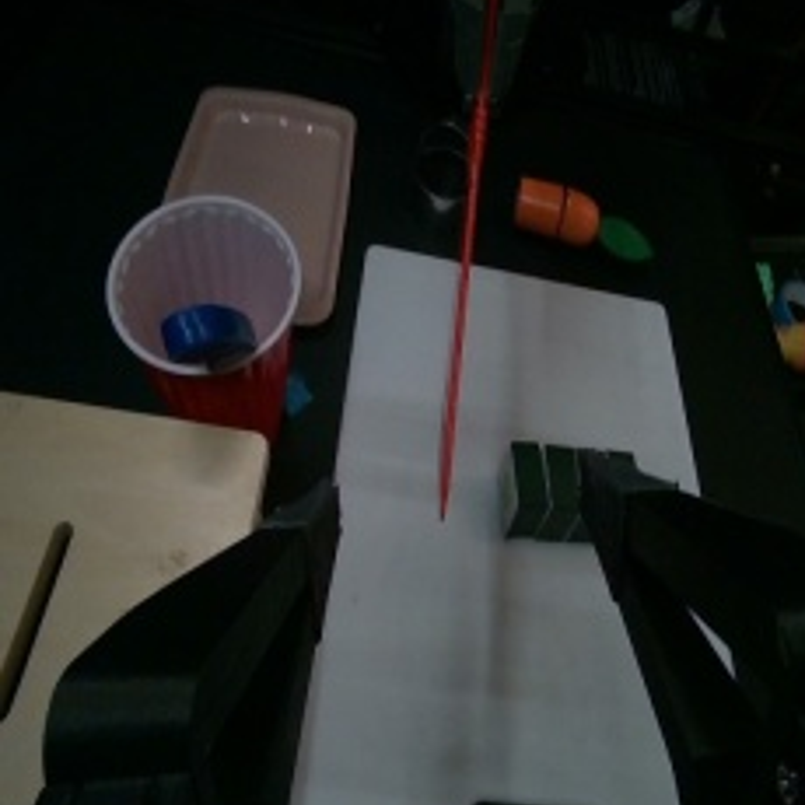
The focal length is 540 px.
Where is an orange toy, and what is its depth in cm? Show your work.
Pixel: (561, 208)
Endpoints: (514, 200), (595, 223)
Apparent span = √((595 − 514)² + (223 − 200)²) = 84 px
Real span ≈ 7.2 cm
Distance from the camera = focal length × real span / apparent span = 540 × 7.2 / 84 = 46.3 cm
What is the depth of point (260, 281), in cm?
32.2
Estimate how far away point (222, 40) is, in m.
0.528
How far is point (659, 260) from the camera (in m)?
0.500
